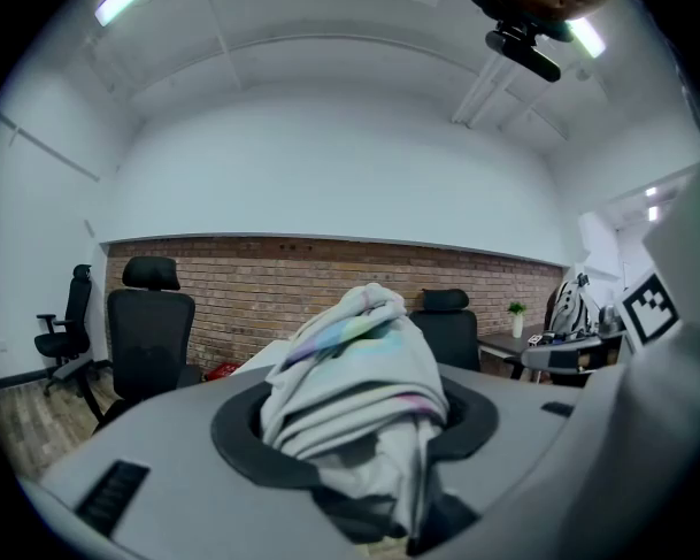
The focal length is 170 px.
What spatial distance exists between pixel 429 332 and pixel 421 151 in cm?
137.3

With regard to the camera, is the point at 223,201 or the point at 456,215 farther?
the point at 456,215

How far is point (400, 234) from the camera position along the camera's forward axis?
1.08m

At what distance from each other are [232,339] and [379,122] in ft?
6.66

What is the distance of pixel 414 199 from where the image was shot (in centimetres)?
109.8

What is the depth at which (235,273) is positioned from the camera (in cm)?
111.1

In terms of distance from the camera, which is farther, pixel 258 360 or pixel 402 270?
pixel 402 270

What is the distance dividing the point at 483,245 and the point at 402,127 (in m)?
1.19

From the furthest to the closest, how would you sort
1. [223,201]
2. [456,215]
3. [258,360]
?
[456,215] → [223,201] → [258,360]

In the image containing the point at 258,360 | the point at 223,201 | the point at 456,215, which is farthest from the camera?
the point at 456,215

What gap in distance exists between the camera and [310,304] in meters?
1.14

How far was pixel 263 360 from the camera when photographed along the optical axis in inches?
29.44

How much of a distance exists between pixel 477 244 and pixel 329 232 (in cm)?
110.5

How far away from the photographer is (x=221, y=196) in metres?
1.00

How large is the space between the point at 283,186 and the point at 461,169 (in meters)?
1.42

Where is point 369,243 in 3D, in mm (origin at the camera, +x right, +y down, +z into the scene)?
(137, -259, 1197)

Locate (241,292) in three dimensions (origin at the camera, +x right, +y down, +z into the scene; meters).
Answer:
(-0.752, 0.091, 1.106)

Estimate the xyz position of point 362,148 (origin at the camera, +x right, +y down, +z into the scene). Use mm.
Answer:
(87, -964, 1089)

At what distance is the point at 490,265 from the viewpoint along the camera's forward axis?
128.7 cm

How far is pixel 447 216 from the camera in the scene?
43.94 inches

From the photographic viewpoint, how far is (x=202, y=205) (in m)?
0.98

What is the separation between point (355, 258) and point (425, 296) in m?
0.53

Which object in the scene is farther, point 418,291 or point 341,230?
point 418,291
